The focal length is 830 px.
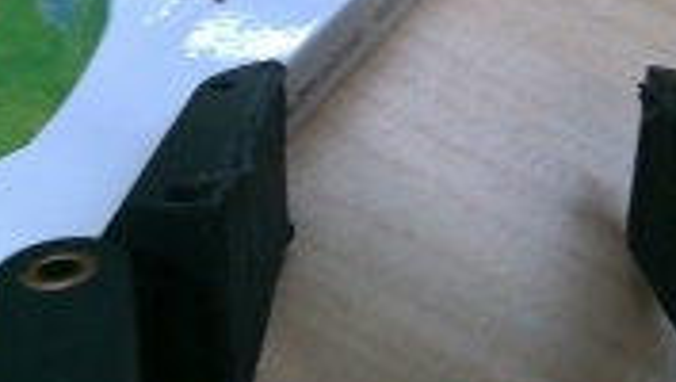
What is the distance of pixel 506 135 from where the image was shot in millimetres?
116

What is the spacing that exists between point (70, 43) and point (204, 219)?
0.118 feet

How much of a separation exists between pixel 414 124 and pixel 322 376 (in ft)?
0.119

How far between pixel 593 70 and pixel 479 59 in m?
0.017

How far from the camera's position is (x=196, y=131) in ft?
0.257

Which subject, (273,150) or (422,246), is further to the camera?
(422,246)

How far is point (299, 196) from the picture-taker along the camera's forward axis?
0.114 m

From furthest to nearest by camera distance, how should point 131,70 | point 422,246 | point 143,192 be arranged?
1. point 422,246
2. point 131,70
3. point 143,192

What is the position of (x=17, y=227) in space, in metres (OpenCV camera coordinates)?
(-0.032, 0.003, 0.085)

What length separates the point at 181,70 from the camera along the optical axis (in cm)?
9.1

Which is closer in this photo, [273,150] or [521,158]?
[273,150]

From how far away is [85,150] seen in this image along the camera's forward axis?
3.45 inches

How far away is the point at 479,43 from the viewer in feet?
0.398

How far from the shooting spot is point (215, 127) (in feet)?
0.260

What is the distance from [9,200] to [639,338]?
0.076m

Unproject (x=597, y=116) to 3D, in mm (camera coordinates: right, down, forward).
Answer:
(37, -11, 116)

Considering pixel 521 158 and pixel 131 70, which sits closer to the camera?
pixel 131 70

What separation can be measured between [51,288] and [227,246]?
0.045ft

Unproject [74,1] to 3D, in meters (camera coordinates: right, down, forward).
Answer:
(-0.030, -0.022, 0.094)

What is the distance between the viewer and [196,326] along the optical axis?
7.2 centimetres

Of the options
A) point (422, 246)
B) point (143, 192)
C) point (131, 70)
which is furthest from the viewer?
point (422, 246)

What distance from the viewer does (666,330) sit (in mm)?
105
